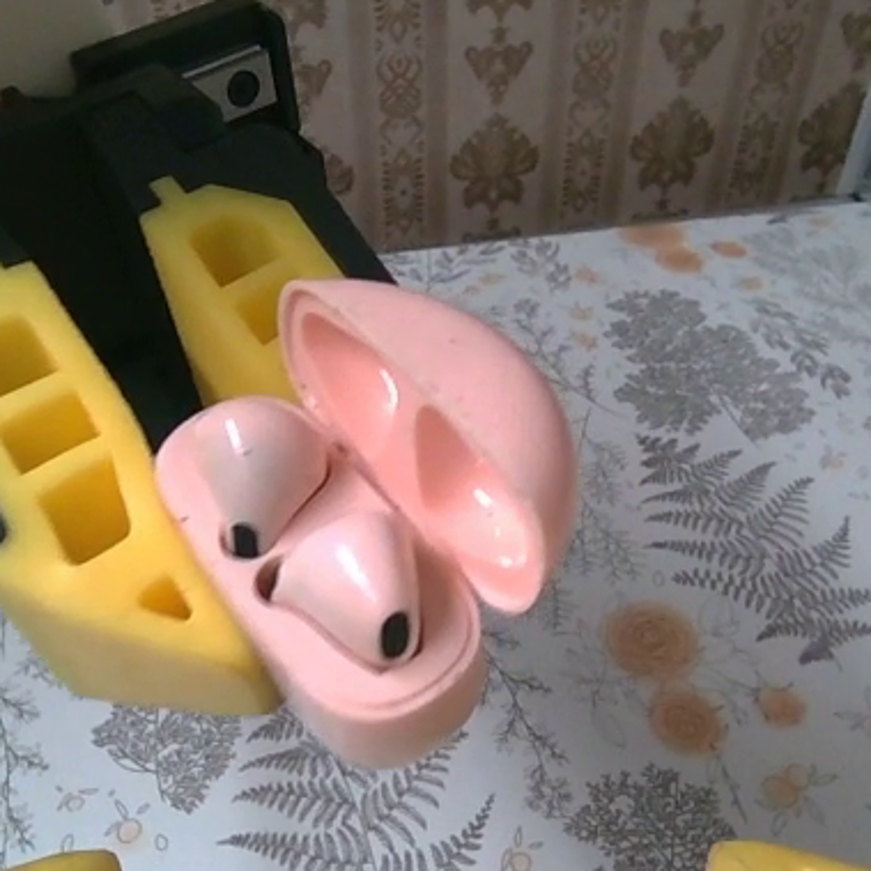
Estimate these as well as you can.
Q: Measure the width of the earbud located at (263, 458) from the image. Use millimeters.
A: 14 mm
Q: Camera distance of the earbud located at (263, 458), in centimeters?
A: 9.6 cm
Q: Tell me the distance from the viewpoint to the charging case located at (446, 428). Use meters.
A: 0.093 m
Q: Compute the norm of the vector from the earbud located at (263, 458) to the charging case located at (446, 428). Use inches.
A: 0.8 in
